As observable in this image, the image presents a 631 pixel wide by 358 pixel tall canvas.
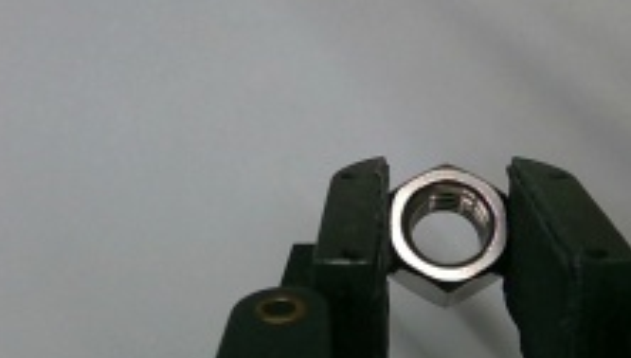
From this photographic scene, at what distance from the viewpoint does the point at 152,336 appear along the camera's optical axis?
0.457 feet

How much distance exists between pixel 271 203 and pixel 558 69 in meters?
0.081

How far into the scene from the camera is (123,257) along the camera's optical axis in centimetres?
15.0

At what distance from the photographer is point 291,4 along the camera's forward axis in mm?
181

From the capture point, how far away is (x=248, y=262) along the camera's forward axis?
0.472 feet

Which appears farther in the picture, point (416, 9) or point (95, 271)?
point (416, 9)

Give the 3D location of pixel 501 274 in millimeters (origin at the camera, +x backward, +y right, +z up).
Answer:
(-92, 29, -15)

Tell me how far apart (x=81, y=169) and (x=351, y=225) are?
10.3 cm

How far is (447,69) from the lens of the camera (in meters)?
0.161

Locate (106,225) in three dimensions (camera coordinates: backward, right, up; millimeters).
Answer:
(-155, -49, -11)

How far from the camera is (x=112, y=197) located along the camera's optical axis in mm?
159

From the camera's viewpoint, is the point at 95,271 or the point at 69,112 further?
the point at 69,112

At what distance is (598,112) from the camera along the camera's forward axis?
0.147 m

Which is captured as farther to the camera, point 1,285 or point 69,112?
point 69,112

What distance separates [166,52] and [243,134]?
3.8 cm

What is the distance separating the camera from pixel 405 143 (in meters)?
0.152

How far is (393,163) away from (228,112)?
0.046 m

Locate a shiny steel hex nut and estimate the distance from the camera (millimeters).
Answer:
[447, 231], 129 millimeters

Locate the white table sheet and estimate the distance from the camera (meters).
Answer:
[81,46], 0.185 meters
